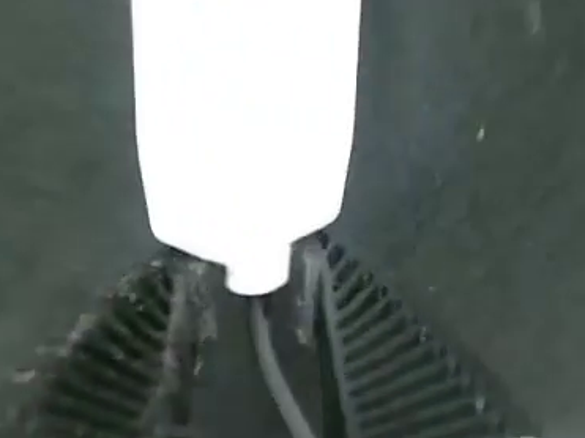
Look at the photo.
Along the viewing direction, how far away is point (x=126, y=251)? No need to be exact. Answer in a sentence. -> It's roughly 14 centimetres from the lens.
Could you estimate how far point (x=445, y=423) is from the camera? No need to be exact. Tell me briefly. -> Around 9 centimetres.
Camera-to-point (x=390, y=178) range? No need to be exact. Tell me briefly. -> 15 centimetres.
